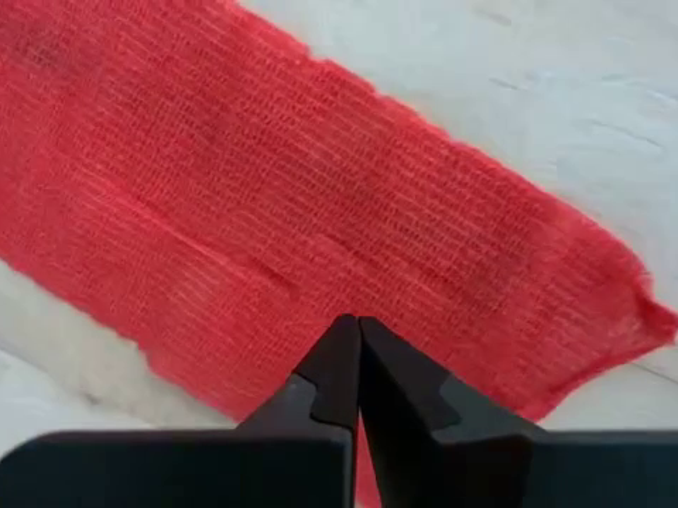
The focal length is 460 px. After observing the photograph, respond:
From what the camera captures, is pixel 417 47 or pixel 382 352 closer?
pixel 382 352

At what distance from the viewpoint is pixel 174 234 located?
0.413 ft

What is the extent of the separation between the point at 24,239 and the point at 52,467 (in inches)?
4.94

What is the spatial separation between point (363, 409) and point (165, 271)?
7.1 centimetres

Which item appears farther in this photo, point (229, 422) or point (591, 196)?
point (229, 422)

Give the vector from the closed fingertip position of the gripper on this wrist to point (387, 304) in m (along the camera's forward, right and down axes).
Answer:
(0.012, 0.007, -0.006)

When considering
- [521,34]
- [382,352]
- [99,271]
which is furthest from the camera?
[99,271]

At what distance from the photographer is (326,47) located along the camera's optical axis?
0.112 meters

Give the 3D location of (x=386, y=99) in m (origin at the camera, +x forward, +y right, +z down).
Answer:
(0.112, 0.011, -0.038)

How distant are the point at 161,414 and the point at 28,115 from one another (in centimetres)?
9.7

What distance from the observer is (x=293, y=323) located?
12.7 centimetres

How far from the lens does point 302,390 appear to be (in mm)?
69

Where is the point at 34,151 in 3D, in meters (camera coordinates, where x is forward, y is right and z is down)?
(0.127, -0.088, -0.030)

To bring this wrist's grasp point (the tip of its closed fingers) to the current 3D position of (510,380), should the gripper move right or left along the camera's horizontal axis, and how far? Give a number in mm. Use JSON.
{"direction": "right", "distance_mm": 39}

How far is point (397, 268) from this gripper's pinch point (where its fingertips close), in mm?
20

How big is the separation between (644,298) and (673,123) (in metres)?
0.041

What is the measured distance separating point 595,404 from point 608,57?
85 millimetres

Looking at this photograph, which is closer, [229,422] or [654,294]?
[654,294]

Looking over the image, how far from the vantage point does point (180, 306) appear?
0.130m

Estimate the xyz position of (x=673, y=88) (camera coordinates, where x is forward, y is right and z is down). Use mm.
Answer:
(105, 74, -37)

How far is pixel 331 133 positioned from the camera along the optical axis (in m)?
0.115

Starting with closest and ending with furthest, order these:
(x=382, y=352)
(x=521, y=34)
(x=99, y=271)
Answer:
(x=382, y=352) → (x=521, y=34) → (x=99, y=271)

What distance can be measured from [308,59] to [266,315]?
0.223 ft

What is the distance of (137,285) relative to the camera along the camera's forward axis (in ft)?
0.431

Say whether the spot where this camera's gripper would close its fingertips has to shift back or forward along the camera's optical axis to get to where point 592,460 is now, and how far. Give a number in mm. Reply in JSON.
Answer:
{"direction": "back", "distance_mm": 73}

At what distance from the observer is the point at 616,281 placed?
112 millimetres

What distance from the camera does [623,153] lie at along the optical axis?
10.8cm
